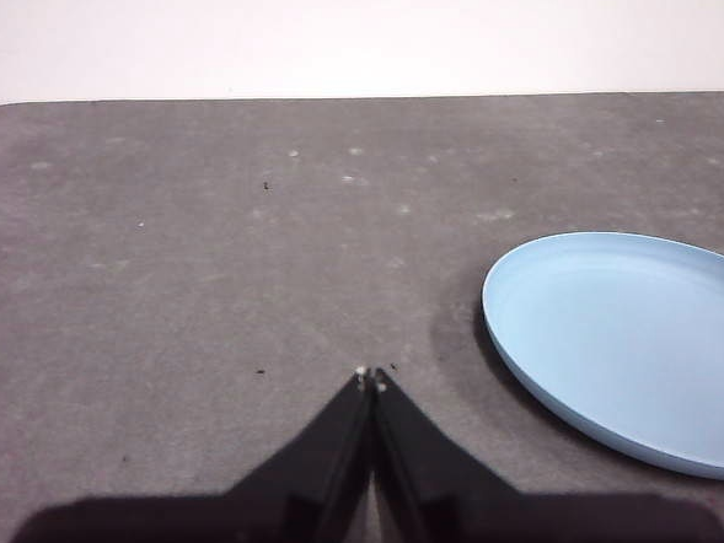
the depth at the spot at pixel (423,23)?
72.0 cm.
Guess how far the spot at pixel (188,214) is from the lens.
45.6 cm.
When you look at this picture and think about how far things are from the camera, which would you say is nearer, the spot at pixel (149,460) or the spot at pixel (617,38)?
The spot at pixel (149,460).
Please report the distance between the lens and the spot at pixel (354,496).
10.3 cm.
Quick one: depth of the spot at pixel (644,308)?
35.5 cm.
